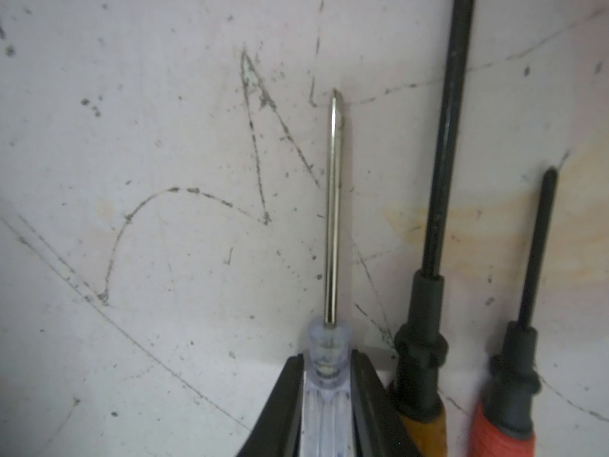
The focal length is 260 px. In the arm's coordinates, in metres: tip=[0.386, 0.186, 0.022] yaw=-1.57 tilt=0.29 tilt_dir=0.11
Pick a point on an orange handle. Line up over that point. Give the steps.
Orange handle: pixel (496, 441)
Where the gripper would land: (325, 370)
Error right in the image: about 0.058 m
Error up in the image: about -0.016 m
Image right, in the arm's axes = (cos(yaw), sin(yaw)) = (cos(-1.57), sin(-1.57)) = (0.001, -1.000)
Image up, in the arm's axes = (-sin(yaw), cos(yaw)) = (1.000, 0.001)
Move = error right * image right + error up * image up = 0.058 * (0.001, -1.000) + (-0.016) * (1.000, 0.001) = (-0.016, -0.058) m
New position = tip + move = (0.386, 0.186) + (-0.016, -0.058) = (0.370, 0.128) m
Distance to move = sqrt((-0.016)^2 + (-0.058)^2) = 0.060 m
Lined up to begin with (within 0.02 m)? 0.060 >= 0.02, so no
